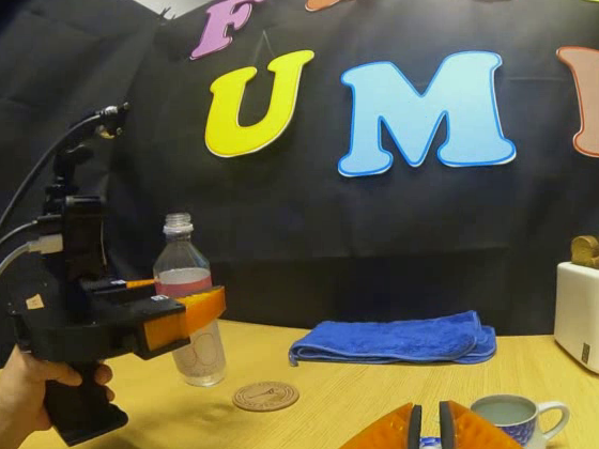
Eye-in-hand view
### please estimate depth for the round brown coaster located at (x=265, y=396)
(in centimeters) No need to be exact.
Roughly 40 cm from the viewpoint.

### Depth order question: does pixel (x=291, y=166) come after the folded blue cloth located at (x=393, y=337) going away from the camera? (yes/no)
Yes.

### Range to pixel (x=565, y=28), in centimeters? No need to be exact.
That's 50 cm.

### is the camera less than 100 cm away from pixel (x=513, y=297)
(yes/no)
Yes.

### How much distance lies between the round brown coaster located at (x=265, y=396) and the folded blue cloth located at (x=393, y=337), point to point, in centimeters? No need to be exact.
approx 26 cm

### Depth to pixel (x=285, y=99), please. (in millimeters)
Close to 768 mm.

